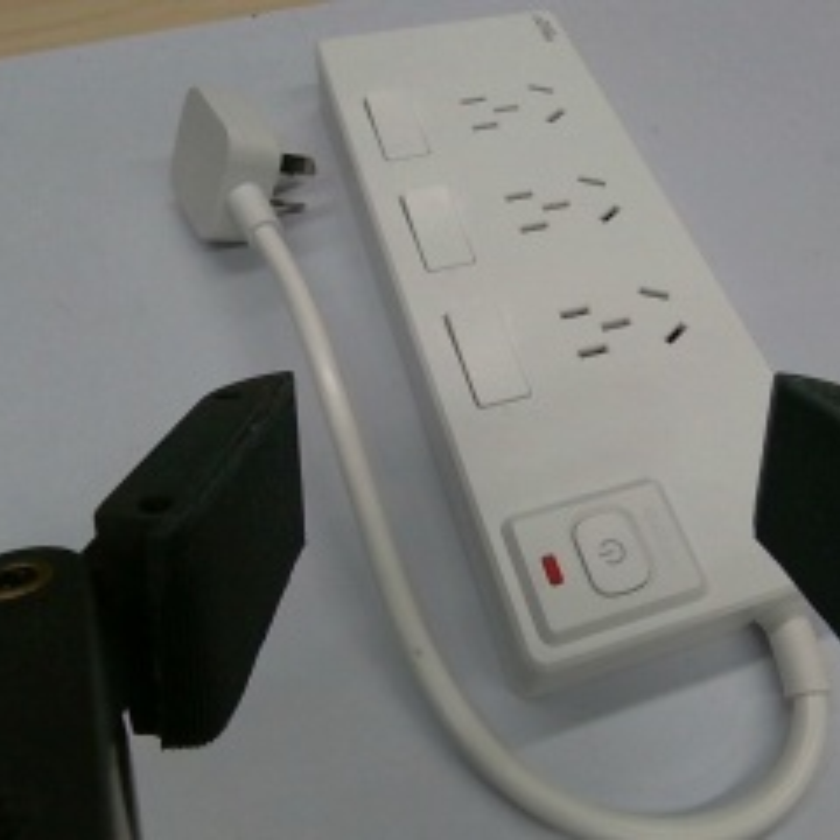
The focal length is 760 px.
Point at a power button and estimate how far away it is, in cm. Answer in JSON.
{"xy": [614, 554], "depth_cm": 16.5}
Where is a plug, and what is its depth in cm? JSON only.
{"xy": [229, 152], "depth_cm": 20.8}
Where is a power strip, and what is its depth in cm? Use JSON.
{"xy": [593, 376], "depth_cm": 19.2}
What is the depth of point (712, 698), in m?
0.178
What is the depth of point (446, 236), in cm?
21.2
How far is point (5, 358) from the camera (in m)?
0.212
